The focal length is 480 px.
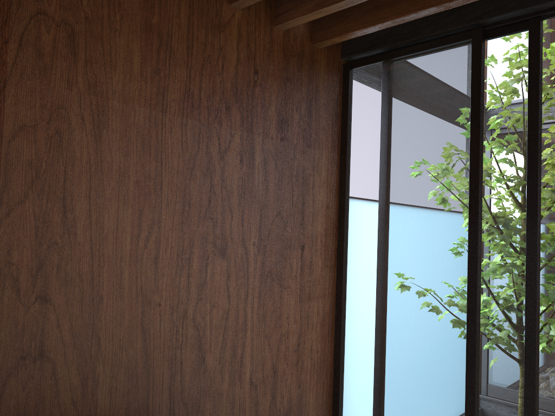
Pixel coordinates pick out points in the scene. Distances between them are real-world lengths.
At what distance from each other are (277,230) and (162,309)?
69 cm

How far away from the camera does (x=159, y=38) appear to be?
1824mm

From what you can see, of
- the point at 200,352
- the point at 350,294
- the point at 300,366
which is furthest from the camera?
the point at 350,294

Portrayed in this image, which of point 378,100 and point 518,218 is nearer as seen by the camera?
point 518,218

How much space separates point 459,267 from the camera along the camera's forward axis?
2.18 metres

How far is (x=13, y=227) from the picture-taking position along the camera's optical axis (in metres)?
1.45

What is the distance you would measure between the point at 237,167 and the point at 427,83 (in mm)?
1029

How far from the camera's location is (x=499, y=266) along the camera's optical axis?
210 cm

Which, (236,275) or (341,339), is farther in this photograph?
(341,339)

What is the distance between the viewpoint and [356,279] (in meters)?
2.55

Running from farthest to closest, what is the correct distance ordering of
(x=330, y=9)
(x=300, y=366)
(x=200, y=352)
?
1. (x=300, y=366)
2. (x=330, y=9)
3. (x=200, y=352)

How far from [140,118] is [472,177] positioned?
1433 mm

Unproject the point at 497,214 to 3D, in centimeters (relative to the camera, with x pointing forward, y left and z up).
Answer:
(213, -94, -2)

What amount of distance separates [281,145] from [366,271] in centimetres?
80

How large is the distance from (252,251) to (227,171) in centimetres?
38

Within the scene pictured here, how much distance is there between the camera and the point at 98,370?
1.64 metres

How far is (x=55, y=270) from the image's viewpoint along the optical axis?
1.54m

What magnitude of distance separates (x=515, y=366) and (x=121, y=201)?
174 cm

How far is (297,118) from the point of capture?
94.6 inches

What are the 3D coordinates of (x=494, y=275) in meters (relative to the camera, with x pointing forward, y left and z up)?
(2.12, -0.92, -0.29)

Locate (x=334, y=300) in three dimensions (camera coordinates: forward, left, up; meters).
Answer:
(2.61, -0.26, -0.49)

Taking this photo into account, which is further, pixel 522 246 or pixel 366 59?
pixel 366 59

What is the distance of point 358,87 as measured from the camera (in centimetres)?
262
